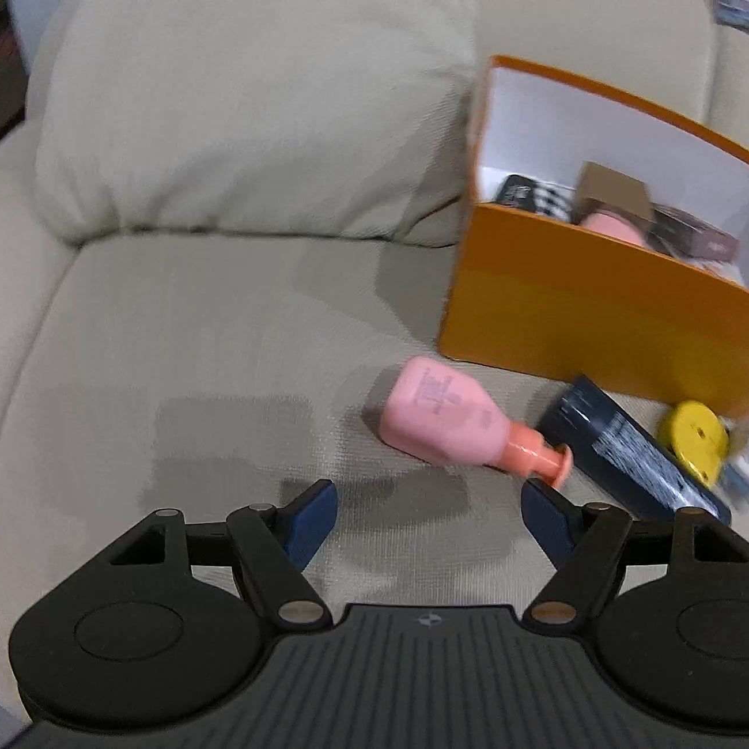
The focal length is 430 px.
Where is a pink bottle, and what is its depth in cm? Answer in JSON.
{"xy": [441, 417], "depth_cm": 18.9}
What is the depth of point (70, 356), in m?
0.23
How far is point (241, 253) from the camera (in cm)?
28.2
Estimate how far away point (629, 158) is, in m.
0.30
